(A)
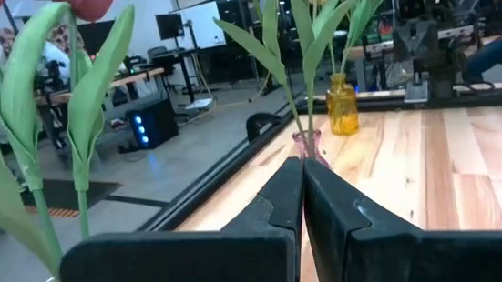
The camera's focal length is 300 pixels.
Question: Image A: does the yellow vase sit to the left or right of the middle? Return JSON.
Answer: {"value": "right"}

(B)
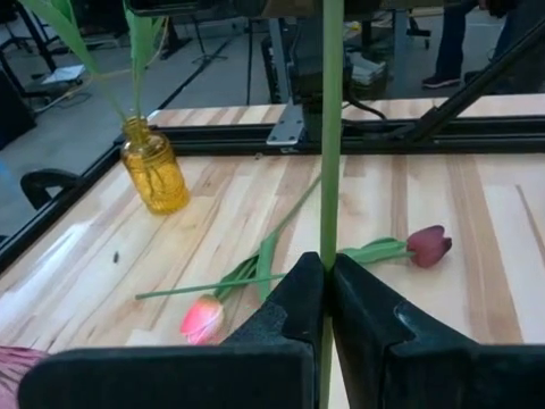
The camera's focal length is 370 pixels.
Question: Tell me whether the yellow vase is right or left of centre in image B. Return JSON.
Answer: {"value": "left"}

